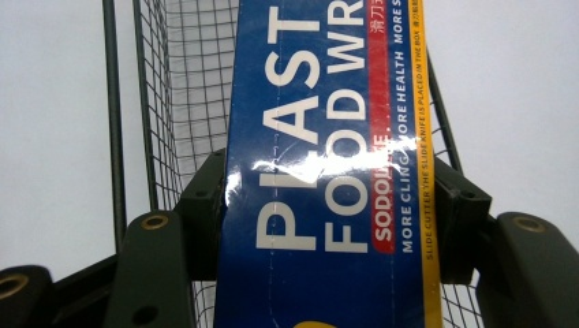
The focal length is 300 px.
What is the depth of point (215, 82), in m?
0.238
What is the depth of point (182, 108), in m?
0.232
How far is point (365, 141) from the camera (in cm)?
7.7
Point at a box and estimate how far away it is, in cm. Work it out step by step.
Position in the image: (328, 254)
Edges: (227, 164), (432, 164)
Apparent span = 432 − 227 = 205 px
Real span ≈ 5.3 cm
Distance = focal length × real span / apparent span = 300 × 5.3 / 205 = 7.8 cm
